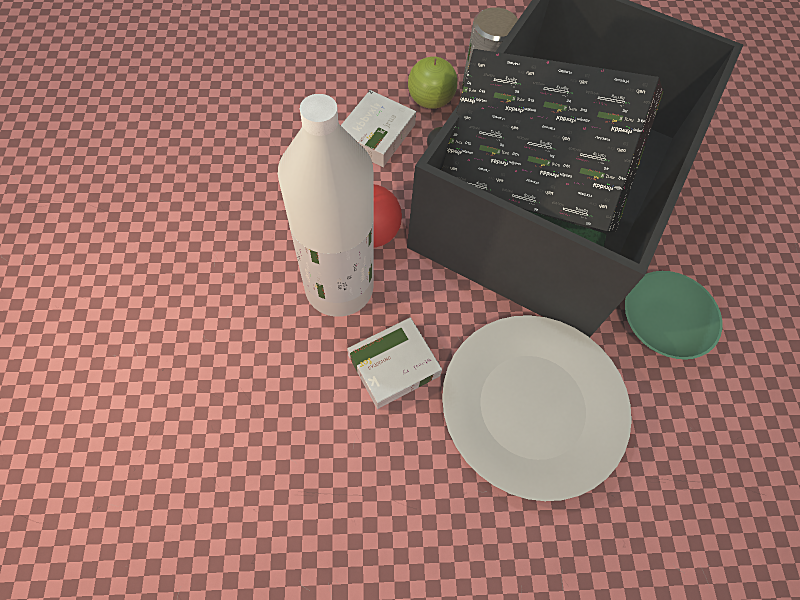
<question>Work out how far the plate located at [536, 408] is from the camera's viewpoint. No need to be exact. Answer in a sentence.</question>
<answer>The plate located at [536, 408] sits about 68 centimeters away.</answer>
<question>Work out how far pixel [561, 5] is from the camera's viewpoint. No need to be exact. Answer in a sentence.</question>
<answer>Pixel [561, 5] sits about 80 centimeters away.</answer>
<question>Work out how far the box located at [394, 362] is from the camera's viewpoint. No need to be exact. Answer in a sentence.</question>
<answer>The box located at [394, 362] sits about 68 centimeters away.</answer>
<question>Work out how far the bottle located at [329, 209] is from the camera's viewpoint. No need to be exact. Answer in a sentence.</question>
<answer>The bottle located at [329, 209] sits about 52 centimeters away.</answer>
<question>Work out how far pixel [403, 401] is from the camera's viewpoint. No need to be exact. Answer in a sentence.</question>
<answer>Pixel [403, 401] sits about 68 centimeters away.</answer>
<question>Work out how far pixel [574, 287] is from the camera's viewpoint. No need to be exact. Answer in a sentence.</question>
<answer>Pixel [574, 287] sits about 65 centimeters away.</answer>
